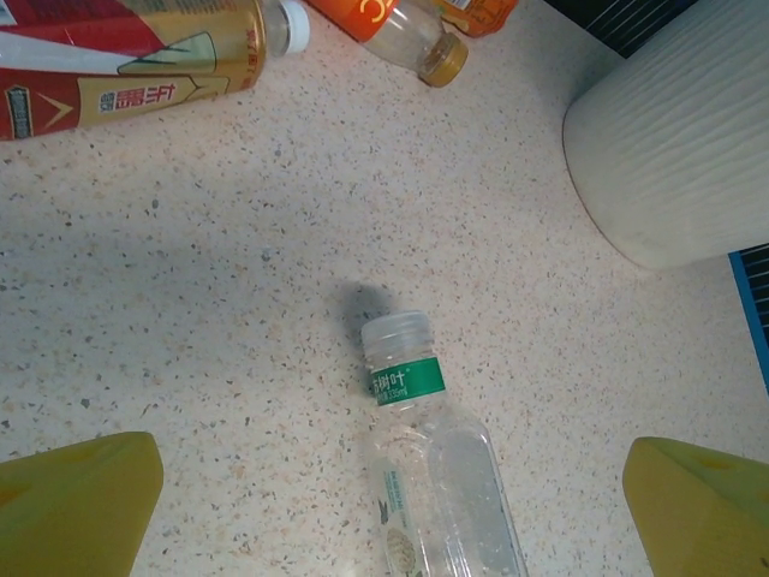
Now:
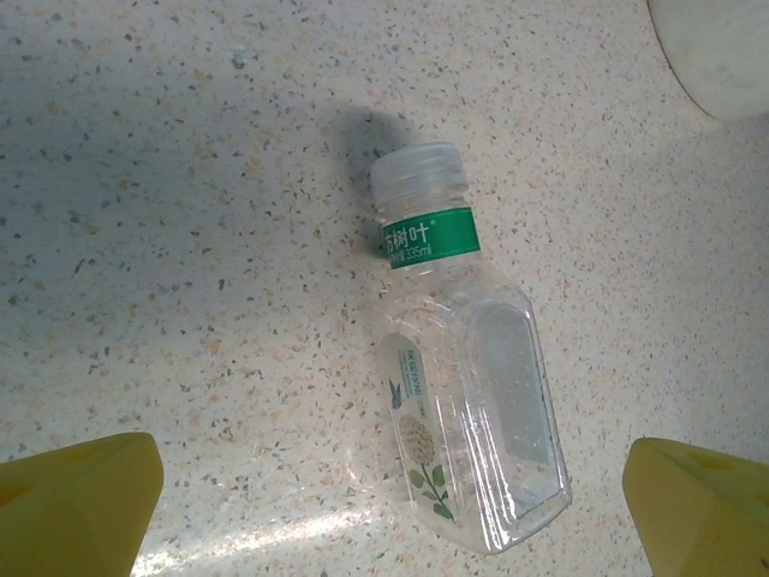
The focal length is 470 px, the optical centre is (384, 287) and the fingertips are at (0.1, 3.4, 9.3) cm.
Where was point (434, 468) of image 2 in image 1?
[416, 574]
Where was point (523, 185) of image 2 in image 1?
[484, 333]
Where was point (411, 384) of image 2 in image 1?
[395, 500]
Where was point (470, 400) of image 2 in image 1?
[442, 513]
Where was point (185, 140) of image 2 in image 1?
[226, 313]
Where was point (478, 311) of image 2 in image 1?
[447, 439]
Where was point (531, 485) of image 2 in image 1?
out of view
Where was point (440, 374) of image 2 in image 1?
[417, 490]
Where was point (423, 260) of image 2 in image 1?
[402, 398]
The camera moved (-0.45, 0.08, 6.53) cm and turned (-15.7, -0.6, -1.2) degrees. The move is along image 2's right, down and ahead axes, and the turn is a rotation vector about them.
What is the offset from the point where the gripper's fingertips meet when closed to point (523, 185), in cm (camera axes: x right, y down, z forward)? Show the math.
Match in image 1: (484, 333)
Lens distortion: small
Without the rotation = (484, 333) rotated by (15.7, 0.6, 1.2) degrees = (491, 205)
Shift in x = 491 - 523 = -32 px
Pixels from centre = 491 - 384 = 107 px
Depth = (focal length · move right - pixels from centre · move ahead) / shift = (470 · (-0.45) - 107 · 6.53) / (-32) = (-211.5 - 698.71) / (-32) = -910.21 / (-32) = 28.4 cm
Right of the camera = (x - centre x) · depth / focal length = (523 - 384) · 28.4 / 470 = 8.4 cm
Down from the camera = (y - centre y) · depth / focal length = (185 - 287) · 28.4 / 470 = -6.2 cm
From the fingertips = (right, down, depth) - fingertips = (8.4, -6.2, 28.4) - (0.1, 3.4, 9.3) = (8.3, -9.6, 19.1) cm
Is that point where the fingertips would close? no
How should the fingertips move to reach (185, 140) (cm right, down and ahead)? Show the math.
Match in image 1: (226, 313)
Lens distortion: small
Without the rotation = (226, 313) rotated by (15.7, 0.6, 1.2) degrees = (229, 179)
Shift in x = 229 - 185 = 44 px
Pixels from centre = 229 - 384 = -155 px
Depth = (focal length · move right - pixels from centre · move ahead) / shift = (470 · (-0.45) - (-155) · 6.53) / 44 = (-211.5 - (-1012.15)) / 44 = 800.65 / 44 = 18.2 cm
Right of the camera = (x - centre x) · depth / focal length = (185 - 384) · 18.2 / 470 = -7.7 cm
Down from the camera = (y - centre y) · depth / focal length = (140 - 287) · 18.2 / 470 = -5.7 cm
From the fingertips = (right, down, depth) - fingertips = (-7.7, -5.7, 18.2) - (0.1, 3.4, 9.3) = (-7.8, -9.1, 8.9) cm
Is that point where the fingertips would close? no
